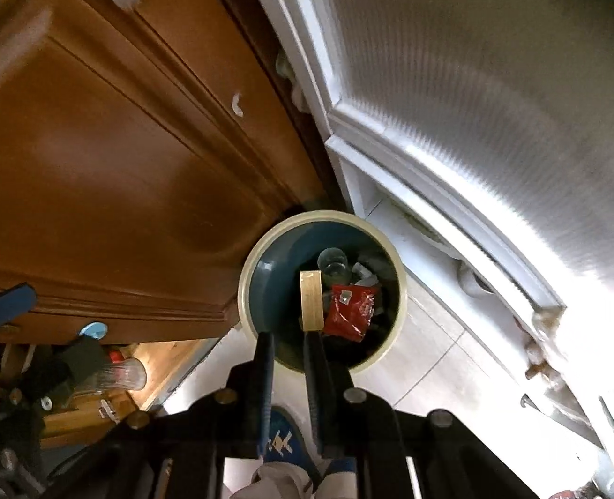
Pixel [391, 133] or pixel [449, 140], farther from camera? Pixel [391, 133]
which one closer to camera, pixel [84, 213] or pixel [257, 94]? Pixel [84, 213]
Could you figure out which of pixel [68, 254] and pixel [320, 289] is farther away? Pixel [320, 289]
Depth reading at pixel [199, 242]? Around 33.4 cm
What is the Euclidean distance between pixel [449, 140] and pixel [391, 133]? Around 4.9 cm
